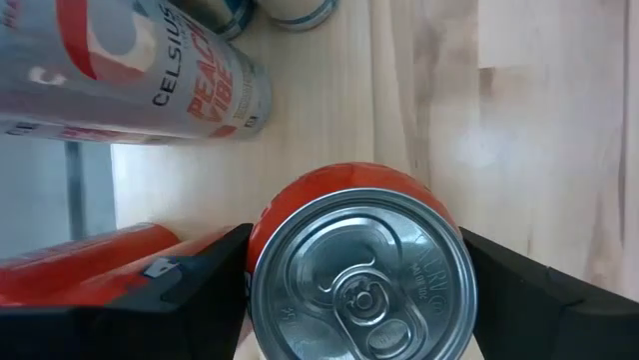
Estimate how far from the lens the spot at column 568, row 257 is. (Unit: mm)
218 millimeters
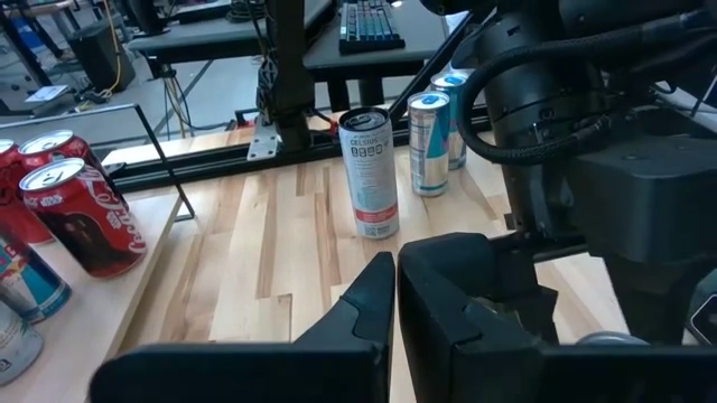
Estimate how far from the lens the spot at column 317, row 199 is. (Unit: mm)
541 millimeters
